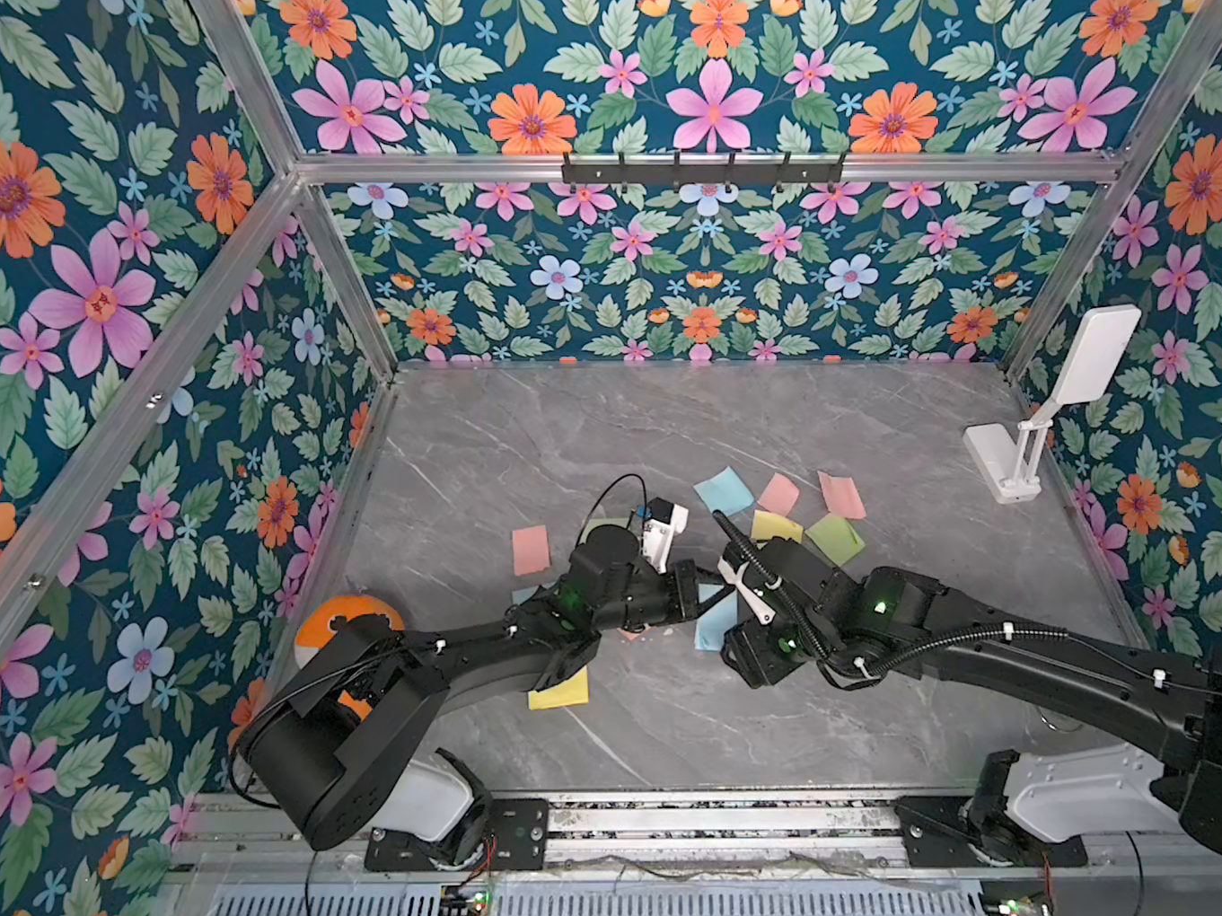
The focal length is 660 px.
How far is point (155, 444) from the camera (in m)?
0.73
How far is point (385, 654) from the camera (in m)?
0.47
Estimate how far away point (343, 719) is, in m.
0.47
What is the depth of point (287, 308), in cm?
97.6
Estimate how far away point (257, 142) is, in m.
0.90
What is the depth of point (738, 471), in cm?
106.7
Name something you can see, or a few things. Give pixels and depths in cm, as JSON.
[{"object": "torn pink memo page", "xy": [778, 496], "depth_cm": 104.8}, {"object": "white phone stand", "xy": [1007, 462], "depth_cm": 102.0}, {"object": "black hook rail", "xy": [622, 174], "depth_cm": 93.5}]
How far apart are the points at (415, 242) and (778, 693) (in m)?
0.87
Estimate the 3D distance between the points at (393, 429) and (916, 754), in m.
0.94
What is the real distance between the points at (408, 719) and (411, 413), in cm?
81.3
